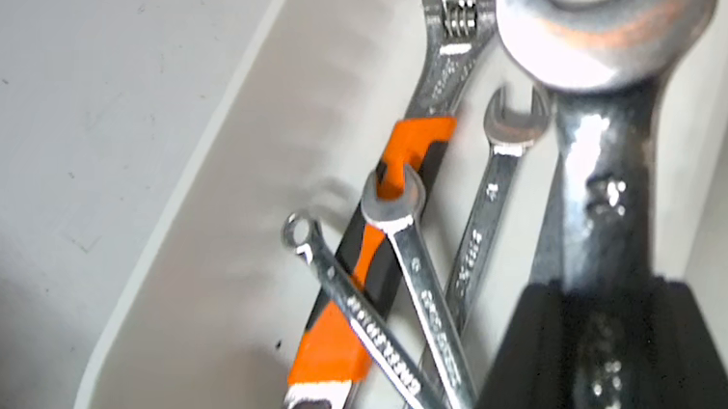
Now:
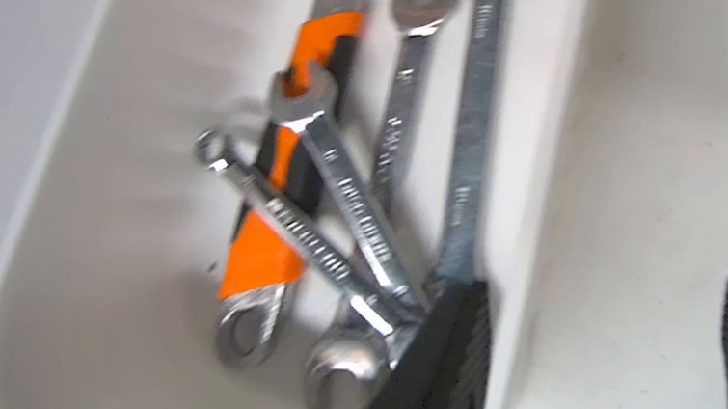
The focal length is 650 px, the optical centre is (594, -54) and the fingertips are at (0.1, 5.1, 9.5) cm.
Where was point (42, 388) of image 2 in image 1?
out of view
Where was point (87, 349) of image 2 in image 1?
out of view
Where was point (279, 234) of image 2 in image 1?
[356, 334]
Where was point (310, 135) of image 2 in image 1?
[398, 240]
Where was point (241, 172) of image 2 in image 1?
[325, 262]
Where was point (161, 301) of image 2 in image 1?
[229, 376]
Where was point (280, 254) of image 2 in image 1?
[353, 352]
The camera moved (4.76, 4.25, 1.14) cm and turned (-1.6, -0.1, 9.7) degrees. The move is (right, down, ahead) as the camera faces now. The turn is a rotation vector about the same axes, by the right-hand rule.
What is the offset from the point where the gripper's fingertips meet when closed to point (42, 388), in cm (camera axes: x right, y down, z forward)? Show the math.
Match in image 1: out of view, so can't triangulate
Depth ≈ 18.9 cm
Right of the camera ≈ -16.1 cm
Down from the camera ≈ 12.0 cm
From the fingertips = (right, down, depth) - fingertips = (-16.1, 12.0, 18.9) - (0.1, 5.1, 9.5) = (-16.2, 6.9, 9.4) cm
Between the fingers? no
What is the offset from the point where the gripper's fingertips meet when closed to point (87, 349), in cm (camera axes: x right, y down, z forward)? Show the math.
Match in image 1: out of view, so can't triangulate
Depth ≈ 20.5 cm
Right of the camera ≈ -16.1 cm
Down from the camera ≈ 11.9 cm
From the fingertips = (right, down, depth) - fingertips = (-16.1, 11.9, 20.5) - (0.1, 5.1, 9.5) = (-16.2, 6.8, 11.0) cm
Between the fingers? no
